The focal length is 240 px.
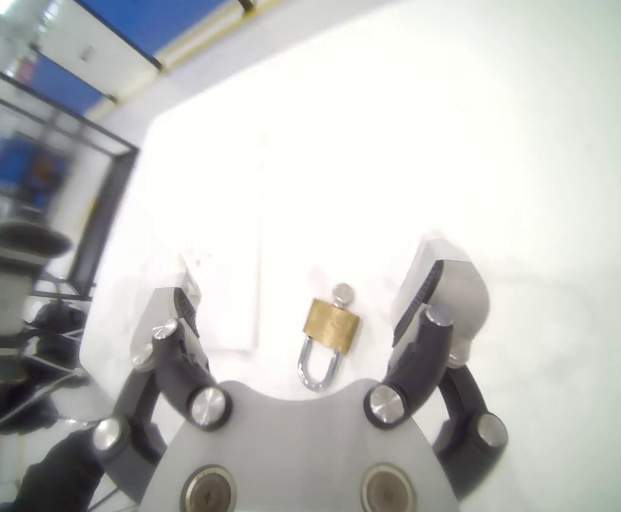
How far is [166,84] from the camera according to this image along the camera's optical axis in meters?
2.292

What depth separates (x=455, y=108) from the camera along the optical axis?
8.08 inches

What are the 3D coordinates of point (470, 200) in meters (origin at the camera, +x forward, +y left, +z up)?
(0.185, -0.128, 0.044)

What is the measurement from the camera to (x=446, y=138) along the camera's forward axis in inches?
8.03

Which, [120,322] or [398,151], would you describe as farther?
[120,322]

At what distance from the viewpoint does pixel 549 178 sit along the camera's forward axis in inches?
6.35

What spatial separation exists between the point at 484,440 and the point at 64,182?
14.575ft

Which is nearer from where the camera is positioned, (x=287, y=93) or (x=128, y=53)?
(x=287, y=93)

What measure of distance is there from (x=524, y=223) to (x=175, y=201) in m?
0.464

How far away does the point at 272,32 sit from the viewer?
1590 mm

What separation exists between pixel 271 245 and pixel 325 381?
0.493 ft

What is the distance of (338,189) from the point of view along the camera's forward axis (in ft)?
0.811

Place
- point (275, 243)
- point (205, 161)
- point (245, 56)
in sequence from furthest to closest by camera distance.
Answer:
point (245, 56)
point (205, 161)
point (275, 243)

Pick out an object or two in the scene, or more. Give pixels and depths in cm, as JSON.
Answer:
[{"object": "padlock", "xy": [331, 328], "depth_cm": 20.4}]

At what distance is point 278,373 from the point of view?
9.14 inches

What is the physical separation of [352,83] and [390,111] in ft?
0.236

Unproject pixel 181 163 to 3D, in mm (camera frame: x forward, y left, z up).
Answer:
(422, 243, 173)

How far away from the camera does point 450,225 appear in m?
0.188
